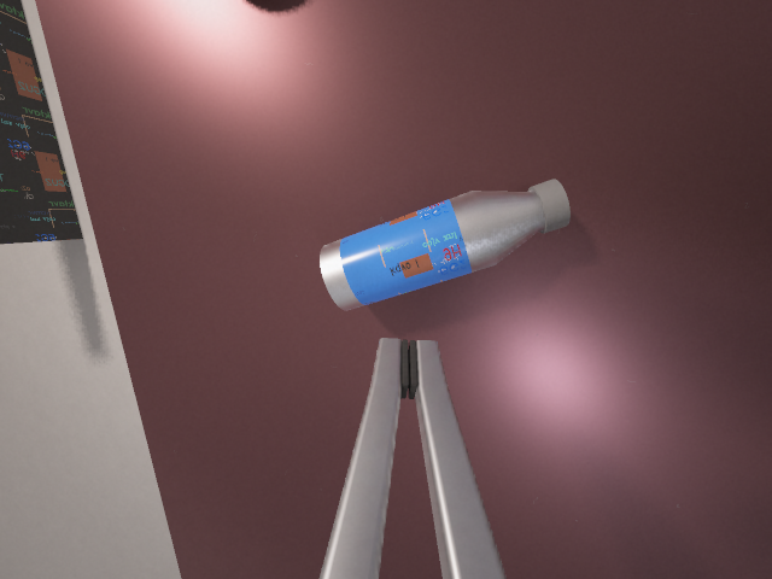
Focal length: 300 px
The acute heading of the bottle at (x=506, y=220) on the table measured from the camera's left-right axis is 20 deg.
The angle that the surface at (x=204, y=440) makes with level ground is 0 deg.
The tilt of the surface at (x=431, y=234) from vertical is 70 deg.
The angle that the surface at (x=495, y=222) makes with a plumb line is 67 deg.
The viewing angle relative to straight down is 17 deg.
